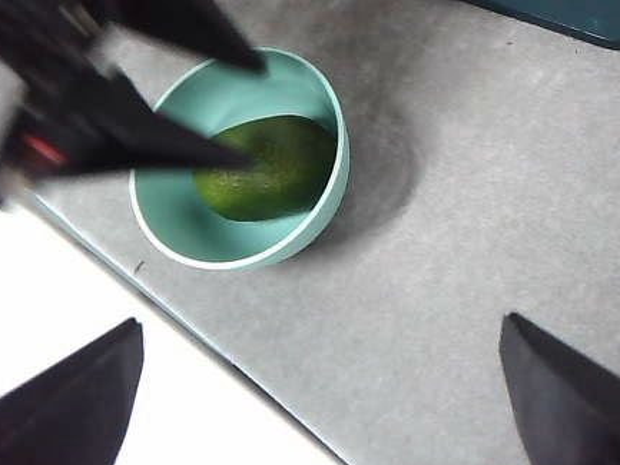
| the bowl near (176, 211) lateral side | Left. |
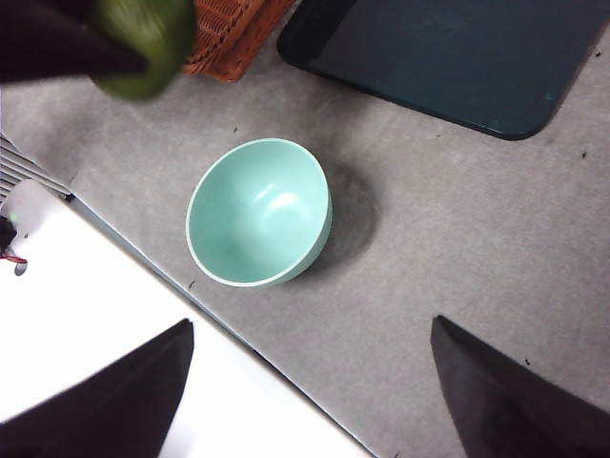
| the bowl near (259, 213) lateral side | Left. |
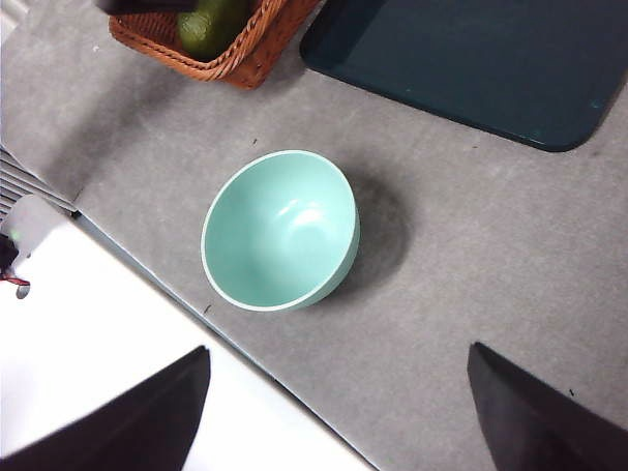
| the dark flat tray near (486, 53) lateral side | Right. |
